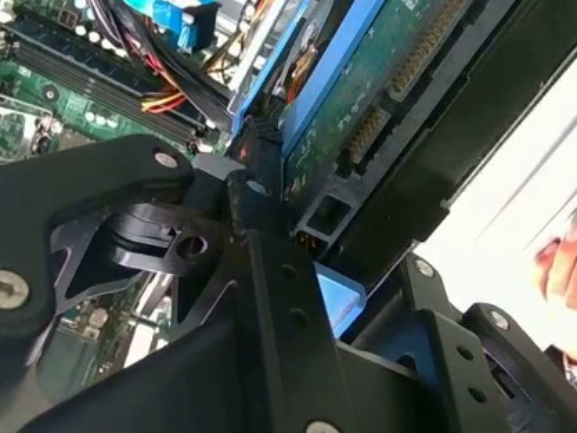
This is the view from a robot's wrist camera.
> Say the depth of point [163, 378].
It's roughly 2.7 inches from the lens.
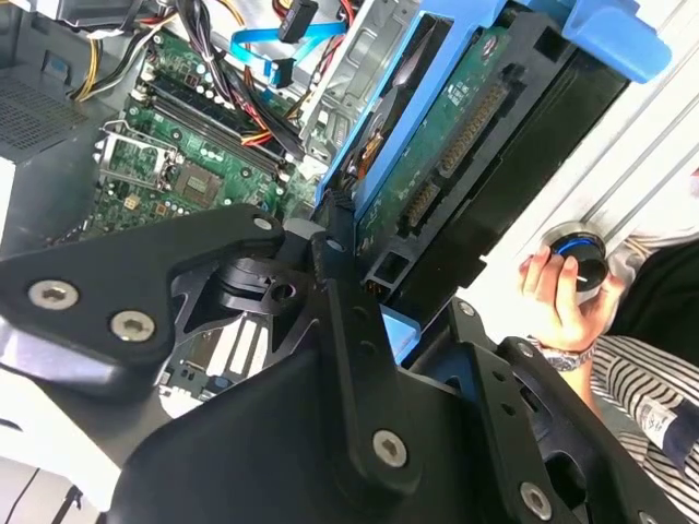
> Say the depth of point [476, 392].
It's roughly 3.3 inches from the lens.
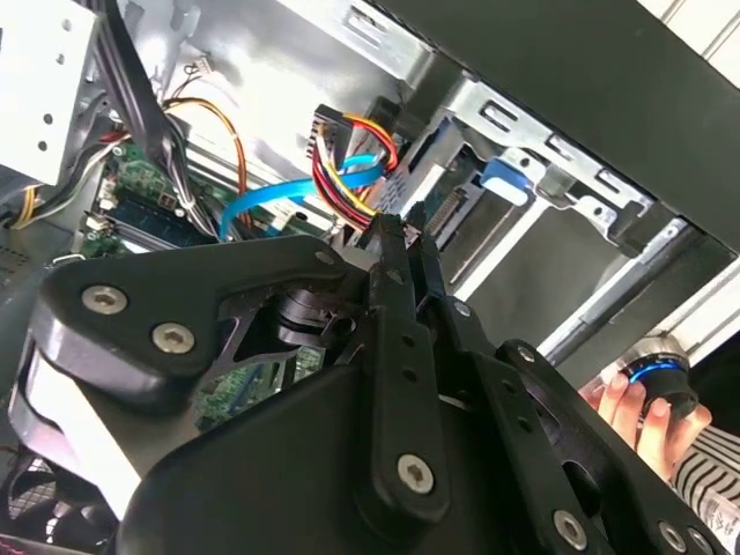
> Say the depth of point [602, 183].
It's roughly 5.9 inches from the lens.
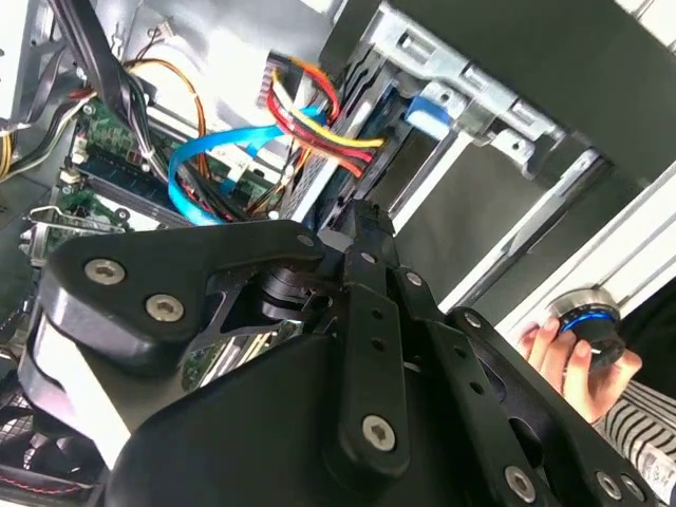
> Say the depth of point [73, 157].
It's roughly 11.4 inches from the lens.
